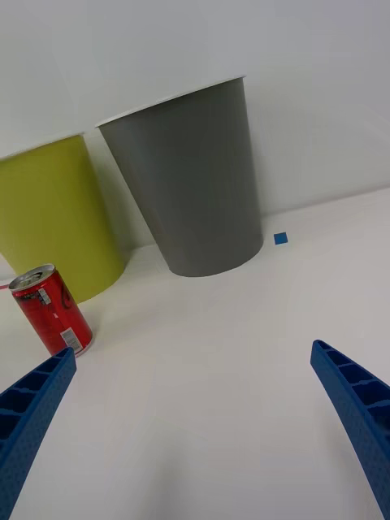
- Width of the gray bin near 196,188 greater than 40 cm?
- no
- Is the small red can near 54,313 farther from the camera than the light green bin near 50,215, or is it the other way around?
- the light green bin
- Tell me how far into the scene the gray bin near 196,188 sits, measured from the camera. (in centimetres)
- roughly 38.9 cm
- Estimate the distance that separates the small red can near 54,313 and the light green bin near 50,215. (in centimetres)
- roughly 15.6 cm
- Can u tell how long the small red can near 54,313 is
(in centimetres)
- roughly 11.3 cm
